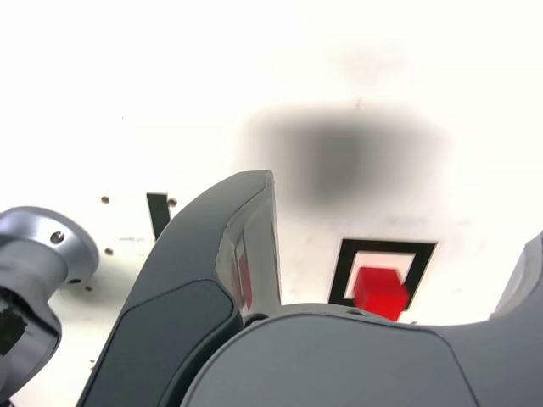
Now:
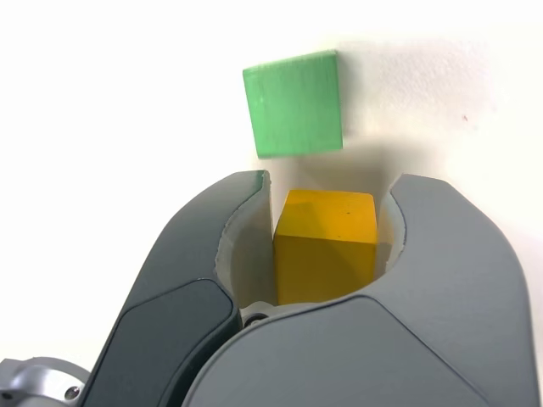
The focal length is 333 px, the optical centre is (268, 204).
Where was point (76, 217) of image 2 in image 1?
[65, 17]
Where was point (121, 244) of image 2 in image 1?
[114, 52]
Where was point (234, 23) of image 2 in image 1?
out of view
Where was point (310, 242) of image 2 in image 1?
out of view
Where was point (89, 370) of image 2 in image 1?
[73, 219]
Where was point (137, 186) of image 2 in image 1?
out of view
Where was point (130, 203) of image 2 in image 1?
out of view
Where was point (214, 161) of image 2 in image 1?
out of view
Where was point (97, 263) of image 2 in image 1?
[87, 78]
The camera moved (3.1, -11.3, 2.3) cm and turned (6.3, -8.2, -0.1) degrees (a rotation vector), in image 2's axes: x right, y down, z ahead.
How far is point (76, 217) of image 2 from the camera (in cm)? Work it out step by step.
Match in image 1: (65, 17)
Lens distortion: small
Without the rotation = (65, 17) rotated by (-6.3, 8.2, 0.1) degrees = (134, 73)
Shift in y = 73 - 217 = -144 px
Pixels from centre = 73 - 204 = -131 px
Depth = (focal length × move down - pixels from centre × move ahead) / shift = (333 × (-11.3) - (-131) × 2.3) / (-144) = (-3762.9 - (-301.3)) / (-144) = -3461.6 / (-144) = 24.0 cm
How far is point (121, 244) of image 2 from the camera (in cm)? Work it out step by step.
Match in image 1: (114, 52)
Lens distortion: small
Without the rotation = (114, 52) rotated by (-6.3, 8.2, 0.1) degrees = (174, 101)
Shift in y = 101 - 244 = -143 px
Pixels from centre = 101 - 204 = -103 px
Depth = (focal length × move down - pixels from centre × move ahead) / shift = (333 × (-11.3) - (-103) × 2.3) / (-143) = (-3762.9 - (-236.9)) / (-143) = -3526 / (-143) = 24.7 cm
